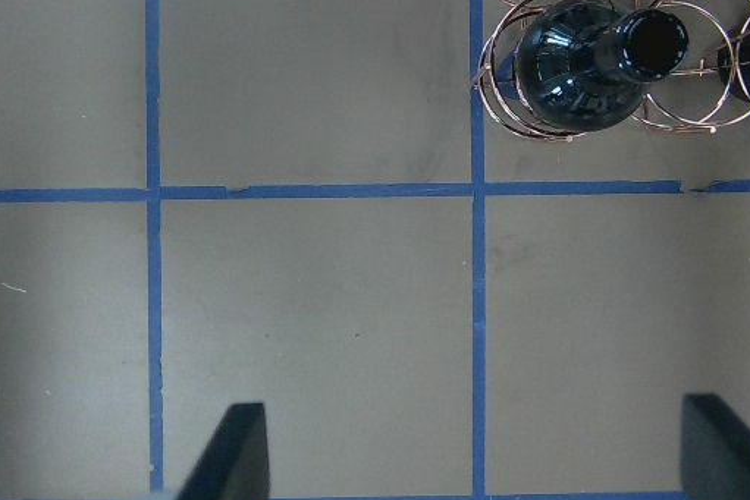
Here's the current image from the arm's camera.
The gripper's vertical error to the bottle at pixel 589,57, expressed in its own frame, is 3.7 inches up.
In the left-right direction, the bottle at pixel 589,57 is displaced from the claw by 2.6 inches to the right.
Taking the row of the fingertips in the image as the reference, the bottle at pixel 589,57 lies above it.
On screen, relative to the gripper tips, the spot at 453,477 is lower.
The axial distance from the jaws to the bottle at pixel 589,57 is 6.4 inches.
